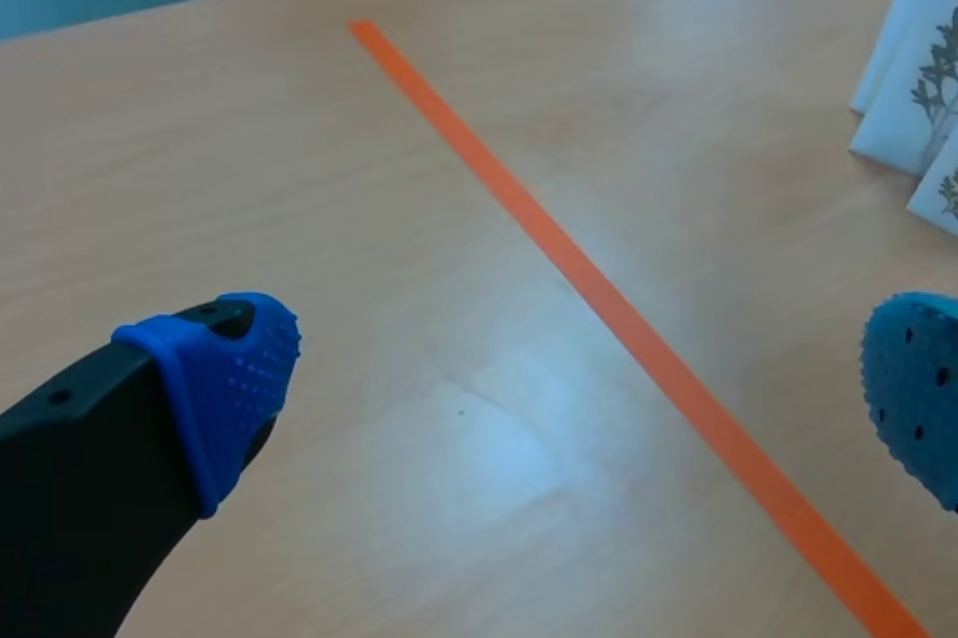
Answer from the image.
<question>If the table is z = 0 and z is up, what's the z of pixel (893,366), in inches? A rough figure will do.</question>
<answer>Roughly 8 inches</answer>
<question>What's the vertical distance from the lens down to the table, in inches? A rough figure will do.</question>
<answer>Roughly 11 inches</answer>
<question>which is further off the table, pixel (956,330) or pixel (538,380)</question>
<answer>Pixel (956,330)</answer>
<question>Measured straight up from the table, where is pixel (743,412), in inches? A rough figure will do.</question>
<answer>Roughly 0 inches</answer>
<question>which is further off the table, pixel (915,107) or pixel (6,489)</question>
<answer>Pixel (6,489)</answer>
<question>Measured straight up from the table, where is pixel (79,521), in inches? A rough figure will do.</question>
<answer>Roughly 9 inches</answer>
